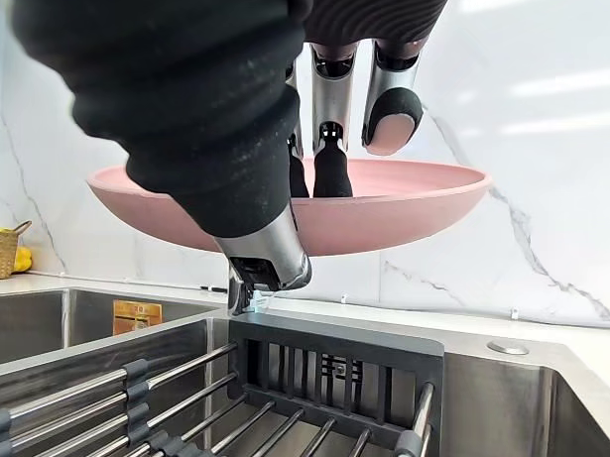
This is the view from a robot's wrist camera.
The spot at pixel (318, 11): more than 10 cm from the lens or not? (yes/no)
no

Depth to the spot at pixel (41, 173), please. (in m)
0.695 m

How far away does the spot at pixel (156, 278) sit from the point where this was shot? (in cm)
57.4 cm

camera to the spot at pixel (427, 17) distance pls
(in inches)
2.8 in

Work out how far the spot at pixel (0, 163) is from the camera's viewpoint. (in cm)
75.4 cm

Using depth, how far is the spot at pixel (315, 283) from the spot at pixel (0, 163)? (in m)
0.903 m

